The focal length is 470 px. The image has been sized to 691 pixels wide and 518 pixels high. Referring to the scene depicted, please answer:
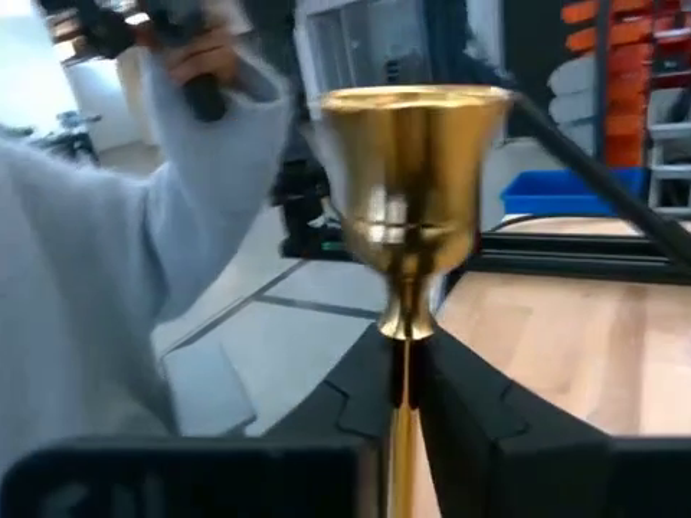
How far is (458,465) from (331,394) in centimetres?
2.3

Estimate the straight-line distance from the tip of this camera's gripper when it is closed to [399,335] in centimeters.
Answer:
1.5

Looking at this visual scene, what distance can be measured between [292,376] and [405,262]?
171.3cm

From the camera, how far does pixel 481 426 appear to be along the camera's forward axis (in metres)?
0.061

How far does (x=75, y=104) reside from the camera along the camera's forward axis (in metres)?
4.335

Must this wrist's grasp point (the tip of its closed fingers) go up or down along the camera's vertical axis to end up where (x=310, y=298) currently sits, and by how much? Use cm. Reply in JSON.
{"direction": "down", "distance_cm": 17.5}

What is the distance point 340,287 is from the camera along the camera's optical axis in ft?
7.677

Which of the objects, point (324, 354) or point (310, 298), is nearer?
point (324, 354)

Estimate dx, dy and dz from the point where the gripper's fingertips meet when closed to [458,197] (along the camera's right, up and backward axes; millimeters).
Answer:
(8, 30, 25)

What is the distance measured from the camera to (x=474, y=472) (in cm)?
6.4

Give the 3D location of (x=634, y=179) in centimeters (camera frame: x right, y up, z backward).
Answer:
(119.5, 33.0, -188.6)

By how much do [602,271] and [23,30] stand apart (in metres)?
5.160

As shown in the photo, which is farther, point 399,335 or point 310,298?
point 310,298

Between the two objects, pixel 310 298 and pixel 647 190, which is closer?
pixel 647 190

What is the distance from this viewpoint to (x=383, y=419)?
6.4 centimetres

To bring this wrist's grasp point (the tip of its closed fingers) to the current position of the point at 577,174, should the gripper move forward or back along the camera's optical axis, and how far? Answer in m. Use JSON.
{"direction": "forward", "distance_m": 0.325}

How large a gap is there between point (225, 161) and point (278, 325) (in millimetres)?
1734

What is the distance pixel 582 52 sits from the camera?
2056 mm

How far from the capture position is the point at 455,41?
0.440 metres

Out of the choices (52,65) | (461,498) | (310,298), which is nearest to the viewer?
(461,498)

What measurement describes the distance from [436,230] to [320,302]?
2.145 meters

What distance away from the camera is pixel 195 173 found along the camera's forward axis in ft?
1.331

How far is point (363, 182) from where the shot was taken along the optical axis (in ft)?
0.279

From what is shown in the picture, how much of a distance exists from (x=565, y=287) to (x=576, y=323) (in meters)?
0.066

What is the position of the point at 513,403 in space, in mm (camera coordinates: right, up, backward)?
(24, -21, -66)

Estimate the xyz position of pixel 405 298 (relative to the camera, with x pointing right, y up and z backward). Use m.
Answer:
(0.012, -0.008, -0.092)

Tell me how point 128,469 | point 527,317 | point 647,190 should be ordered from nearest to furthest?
1. point 128,469
2. point 527,317
3. point 647,190
